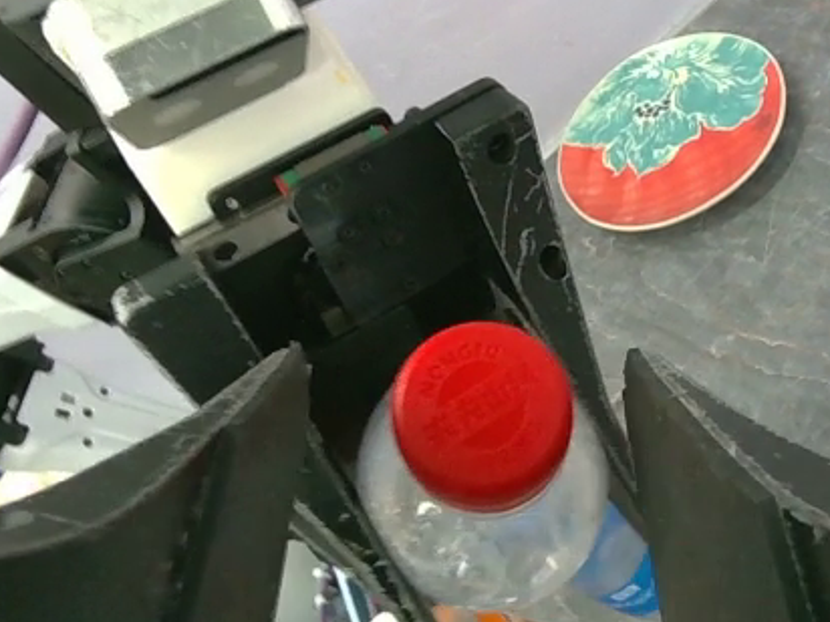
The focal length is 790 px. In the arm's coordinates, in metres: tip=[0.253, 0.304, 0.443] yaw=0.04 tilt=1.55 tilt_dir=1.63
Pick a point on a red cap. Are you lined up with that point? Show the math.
Red cap: pixel (482, 413)
Going straight down, the gripper lands at: (587, 457)
Gap right in the image ~ 0.008 m, ignoring height (the point only appears left of the landing spot because of the viewpoint)
Gap up in the image ~ -0.014 m, ignoring height (the point only appears above the landing spot because of the viewpoint)
Image right, in the arm's axes = (cos(yaw), sin(yaw)) = (cos(0.04), sin(0.04)) = (0.999, 0.040)
Image up, in the arm's axes = (-sin(yaw), cos(yaw)) = (-0.040, 0.999)
Move = gap right * image right + gap up * image up = 0.008 * (0.999, 0.040) + (-0.014) * (-0.040, 0.999) = (0.009, -0.014) m
New position = tip + move = (0.253, 0.304) + (0.009, -0.014) = (0.262, 0.290) m
Length of the move = sqrt(0.009**2 + (-0.014)**2) = 0.017 m
Lined up (within 0.02 m)? 0.017 < 0.02, so yes
